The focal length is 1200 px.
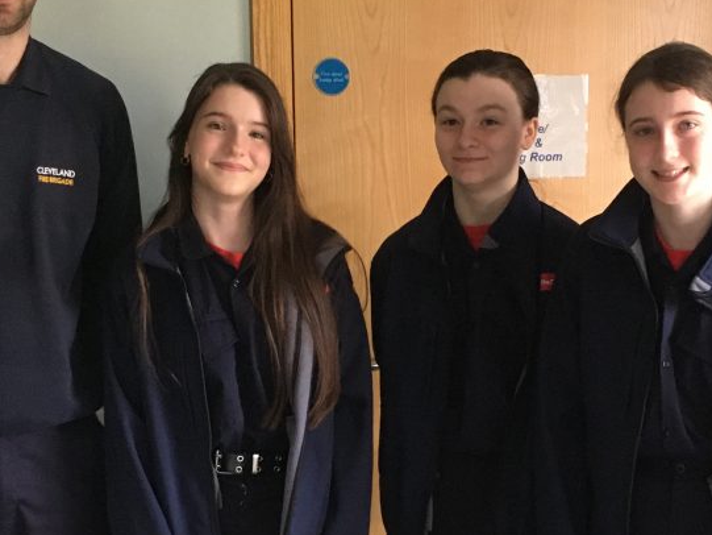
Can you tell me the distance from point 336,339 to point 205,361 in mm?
210

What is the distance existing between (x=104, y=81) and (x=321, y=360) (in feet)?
2.10

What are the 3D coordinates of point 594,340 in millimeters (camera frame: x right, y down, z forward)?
(362, 111, 1807)

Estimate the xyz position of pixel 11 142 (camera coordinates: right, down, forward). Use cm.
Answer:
(-54, -19, 193)

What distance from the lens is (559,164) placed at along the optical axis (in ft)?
8.12

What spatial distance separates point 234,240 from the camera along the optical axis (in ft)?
6.37

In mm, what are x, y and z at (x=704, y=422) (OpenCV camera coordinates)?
(516, 228, 1745)

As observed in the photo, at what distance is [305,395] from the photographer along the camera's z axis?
1882 millimetres

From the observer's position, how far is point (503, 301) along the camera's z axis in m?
1.92

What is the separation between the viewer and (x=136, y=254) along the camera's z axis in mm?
1900

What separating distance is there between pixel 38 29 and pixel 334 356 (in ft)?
2.92

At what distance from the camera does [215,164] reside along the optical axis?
6.16 ft

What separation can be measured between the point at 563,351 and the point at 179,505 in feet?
2.15

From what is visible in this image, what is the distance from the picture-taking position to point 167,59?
234 centimetres

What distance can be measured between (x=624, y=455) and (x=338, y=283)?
0.54 meters

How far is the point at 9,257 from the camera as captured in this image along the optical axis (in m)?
1.91

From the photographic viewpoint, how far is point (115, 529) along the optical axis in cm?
193

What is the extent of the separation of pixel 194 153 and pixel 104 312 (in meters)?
0.29
